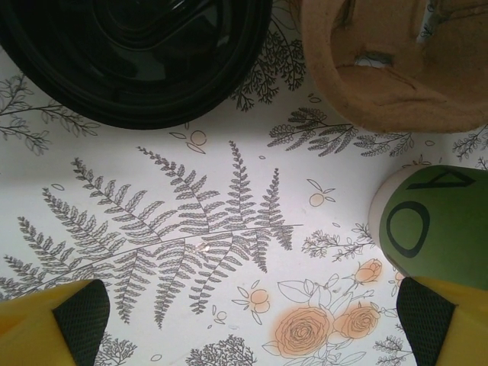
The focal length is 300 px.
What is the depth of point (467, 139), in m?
0.178
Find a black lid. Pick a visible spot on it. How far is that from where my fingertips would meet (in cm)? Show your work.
Where the fingertips would meet: pixel (252, 292), depth ≈ 9.4 cm
Black lid: pixel (131, 64), depth ≈ 11.6 cm
Forward = object depth − fingertip depth = 11.6 − 9.4 = 2.2 cm
Right of the fingertips ≈ -4.7 cm
Down from the fingertips ≈ -8.1 cm
Straight-line distance = √(forward² + right² + down²) = √(2.2² + (-4.7)² + (-8.1)²) = 9.6 cm
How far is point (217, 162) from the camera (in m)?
0.148
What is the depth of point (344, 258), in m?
0.182
